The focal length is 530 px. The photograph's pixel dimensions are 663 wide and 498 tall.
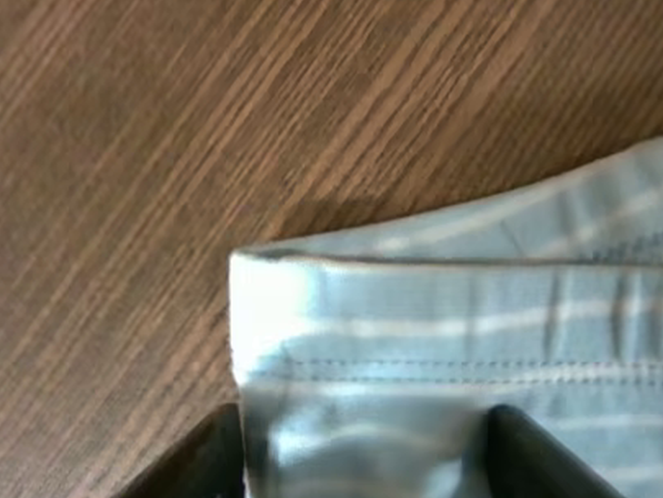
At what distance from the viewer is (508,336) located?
0.306ft

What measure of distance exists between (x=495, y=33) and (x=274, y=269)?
6.6cm

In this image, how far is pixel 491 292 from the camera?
94mm

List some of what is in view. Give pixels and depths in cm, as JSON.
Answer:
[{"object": "clothes", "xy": [598, 320], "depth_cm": 9.2}]

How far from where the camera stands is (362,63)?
0.111m

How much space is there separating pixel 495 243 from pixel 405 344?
25mm

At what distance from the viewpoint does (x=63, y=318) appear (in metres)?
0.120

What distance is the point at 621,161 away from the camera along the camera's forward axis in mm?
95

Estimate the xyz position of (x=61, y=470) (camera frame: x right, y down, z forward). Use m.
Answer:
(-0.056, 0.046, 0.116)

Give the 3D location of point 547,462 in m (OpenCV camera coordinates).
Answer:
(0.029, 0.028, 0.068)

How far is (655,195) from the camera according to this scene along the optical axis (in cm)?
9.2

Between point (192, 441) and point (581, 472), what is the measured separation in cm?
5.3

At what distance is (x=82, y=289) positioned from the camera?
0.393ft

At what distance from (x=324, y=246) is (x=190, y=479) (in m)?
0.049

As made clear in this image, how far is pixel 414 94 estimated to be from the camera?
0.355ft

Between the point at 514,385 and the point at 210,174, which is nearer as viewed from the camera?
the point at 514,385
